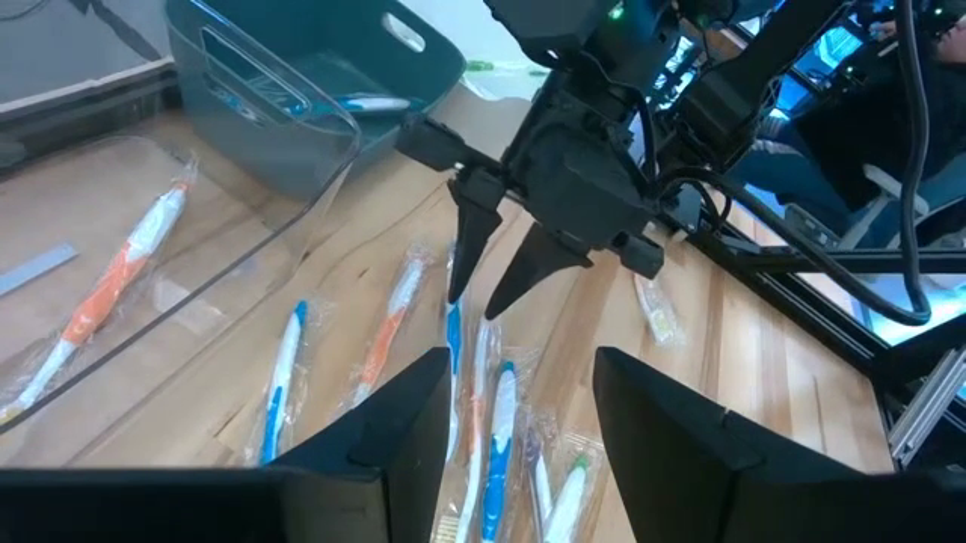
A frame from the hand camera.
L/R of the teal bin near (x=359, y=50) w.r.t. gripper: Left
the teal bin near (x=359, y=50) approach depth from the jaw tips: 15.8 inches
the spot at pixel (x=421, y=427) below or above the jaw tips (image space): Below
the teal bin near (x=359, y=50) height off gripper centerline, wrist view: 3.9 inches up
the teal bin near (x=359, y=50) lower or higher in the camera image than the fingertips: Higher
